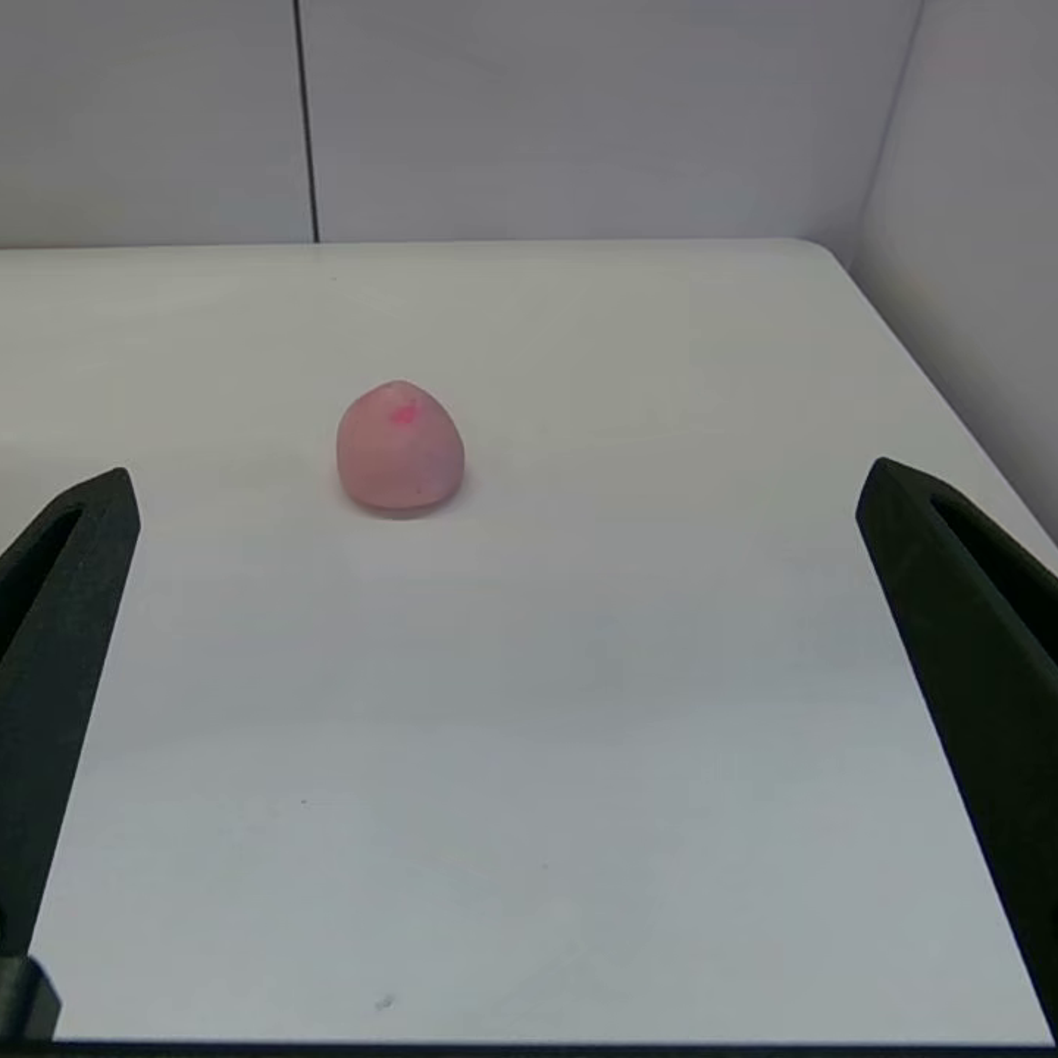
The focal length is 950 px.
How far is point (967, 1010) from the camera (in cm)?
25.4
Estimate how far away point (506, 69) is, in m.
0.611
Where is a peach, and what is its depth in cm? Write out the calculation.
Location: (401, 447)
Endpoints: (400, 381), (400, 517)
Apparent size = 517 - 381 = 136 px
Real size ≈ 6.0 cm
Depth = focal length * real size / apparent size = 950 * 6.0 / 136 = 41.9 cm
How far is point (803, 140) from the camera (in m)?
0.637
